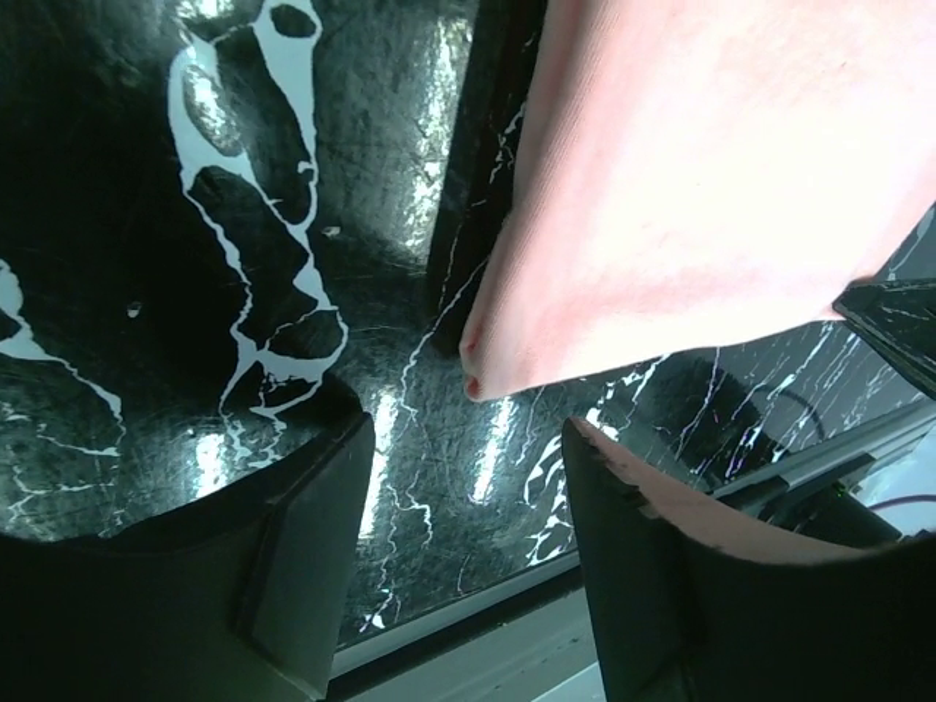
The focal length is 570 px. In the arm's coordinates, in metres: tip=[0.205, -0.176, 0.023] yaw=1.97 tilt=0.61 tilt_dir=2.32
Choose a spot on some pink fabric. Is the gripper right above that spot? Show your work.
Pink fabric: at (726, 160)
Going straight down, the gripper lands at: (431, 394)
Offset right in the image: about 0.096 m
Offset up in the image: about 0.052 m
Image right, in the arm's axes = (cos(yaw), sin(yaw)) = (cos(1.97), sin(1.97)) = (-0.389, 0.921)
Image up, in the arm's axes = (-sin(yaw), cos(yaw)) = (-0.921, -0.389)
Move = offset right * image right + offset up * image up = 0.096 * (-0.389, 0.921) + 0.052 * (-0.921, -0.389) = (-0.085, 0.068) m
Goal = tip + move = (0.205, -0.176) + (-0.085, 0.068) = (0.120, -0.108) m
Distance to move = sqrt((-0.085)^2 + 0.068^2) = 0.109 m
Lined up (within 0.02 m)? 0.109 >= 0.02, so no
